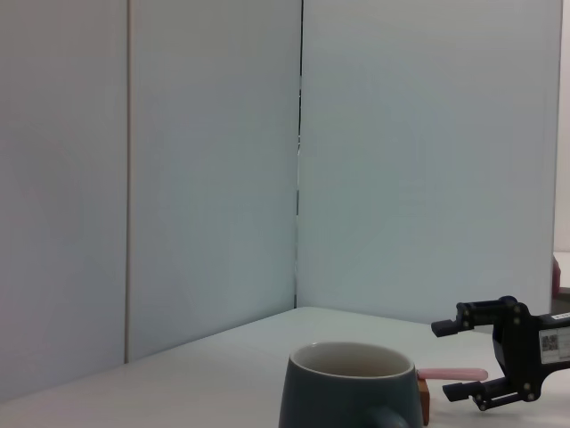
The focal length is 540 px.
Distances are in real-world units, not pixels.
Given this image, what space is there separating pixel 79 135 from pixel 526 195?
23.73 inches

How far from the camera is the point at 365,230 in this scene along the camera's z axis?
906mm

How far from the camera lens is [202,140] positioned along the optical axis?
0.72 meters

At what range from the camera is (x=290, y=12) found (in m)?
0.92

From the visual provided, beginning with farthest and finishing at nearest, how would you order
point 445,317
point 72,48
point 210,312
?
1. point 445,317
2. point 210,312
3. point 72,48

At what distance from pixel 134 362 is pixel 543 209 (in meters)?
0.58

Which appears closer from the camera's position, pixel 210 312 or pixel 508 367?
pixel 508 367

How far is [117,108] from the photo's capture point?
0.59 m

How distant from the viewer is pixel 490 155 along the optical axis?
2.638 feet

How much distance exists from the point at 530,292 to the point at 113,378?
0.57 m

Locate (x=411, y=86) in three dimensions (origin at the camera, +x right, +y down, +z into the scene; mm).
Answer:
(208, -205, 862)

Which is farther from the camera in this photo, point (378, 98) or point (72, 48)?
point (378, 98)

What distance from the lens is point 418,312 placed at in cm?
86.4

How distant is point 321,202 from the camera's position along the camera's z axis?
3.104 ft

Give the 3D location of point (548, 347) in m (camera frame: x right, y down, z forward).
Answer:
(0.232, 0.113, 0.473)

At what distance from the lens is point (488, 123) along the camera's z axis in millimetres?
804

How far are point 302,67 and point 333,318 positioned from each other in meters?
0.44

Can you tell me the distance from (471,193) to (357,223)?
18.8cm

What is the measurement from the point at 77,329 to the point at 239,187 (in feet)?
1.06

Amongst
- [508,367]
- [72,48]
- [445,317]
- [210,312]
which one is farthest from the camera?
[445,317]

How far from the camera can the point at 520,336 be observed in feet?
1.55

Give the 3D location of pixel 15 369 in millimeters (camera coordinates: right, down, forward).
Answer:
(-240, 140, 499)

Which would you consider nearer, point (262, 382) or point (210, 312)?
point (262, 382)
